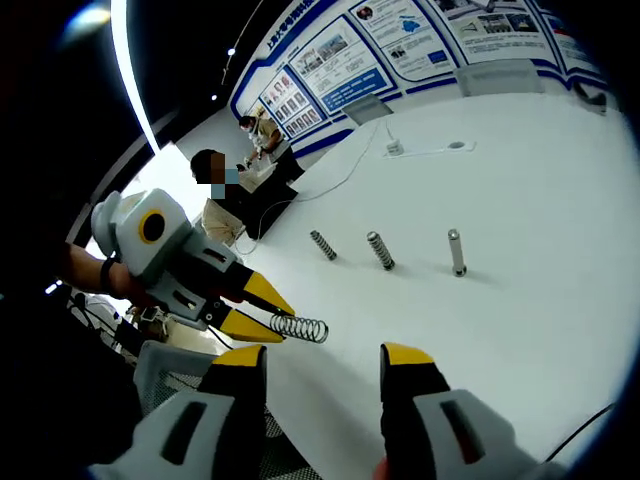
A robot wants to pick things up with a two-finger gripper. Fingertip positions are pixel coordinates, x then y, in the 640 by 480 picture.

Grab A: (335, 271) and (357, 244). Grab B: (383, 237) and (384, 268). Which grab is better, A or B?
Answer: B

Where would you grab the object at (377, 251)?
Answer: [[364, 256], [400, 247]]

